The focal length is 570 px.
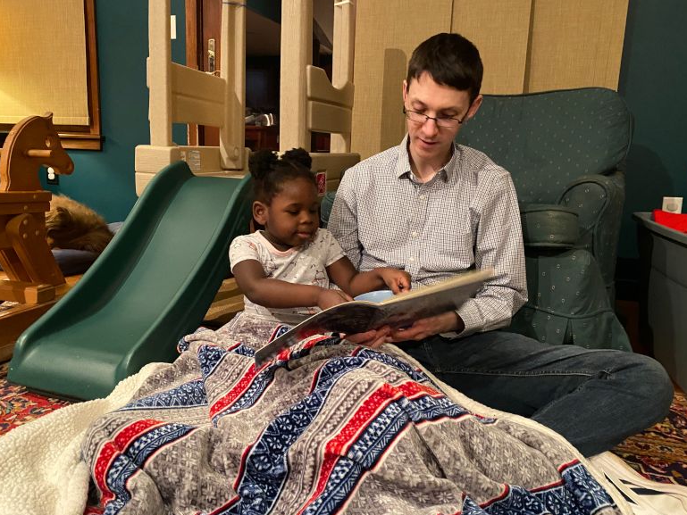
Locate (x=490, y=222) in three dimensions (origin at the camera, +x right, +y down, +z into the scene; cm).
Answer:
(36, -9, 142)

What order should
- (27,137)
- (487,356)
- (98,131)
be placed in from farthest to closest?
(98,131) → (27,137) → (487,356)

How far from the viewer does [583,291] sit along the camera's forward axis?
153 cm

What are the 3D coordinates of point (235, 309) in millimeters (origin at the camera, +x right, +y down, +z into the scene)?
(-513, 246, 2722)

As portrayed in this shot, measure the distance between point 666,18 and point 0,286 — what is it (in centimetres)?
326

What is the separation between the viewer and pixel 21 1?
13.6 feet

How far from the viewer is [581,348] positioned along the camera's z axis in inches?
53.0

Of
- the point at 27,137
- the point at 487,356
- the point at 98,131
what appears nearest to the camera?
the point at 487,356

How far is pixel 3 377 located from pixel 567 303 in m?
1.80

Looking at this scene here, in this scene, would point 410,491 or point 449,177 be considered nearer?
point 410,491

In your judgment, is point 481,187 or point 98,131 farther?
point 98,131

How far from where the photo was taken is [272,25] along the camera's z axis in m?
4.46

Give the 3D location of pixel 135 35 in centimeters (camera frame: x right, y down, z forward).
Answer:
(-145, -155, 398)

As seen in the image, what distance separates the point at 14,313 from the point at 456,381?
1.78 meters

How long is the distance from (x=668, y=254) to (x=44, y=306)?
248cm

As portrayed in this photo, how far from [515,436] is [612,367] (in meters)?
0.32

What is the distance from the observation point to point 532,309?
62.3 inches

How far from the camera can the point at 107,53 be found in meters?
4.05

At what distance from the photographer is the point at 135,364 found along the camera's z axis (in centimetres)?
150

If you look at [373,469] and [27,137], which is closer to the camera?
[373,469]

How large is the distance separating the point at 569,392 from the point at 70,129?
13.1ft

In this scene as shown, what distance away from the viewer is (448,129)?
1360mm

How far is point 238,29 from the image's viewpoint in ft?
8.59
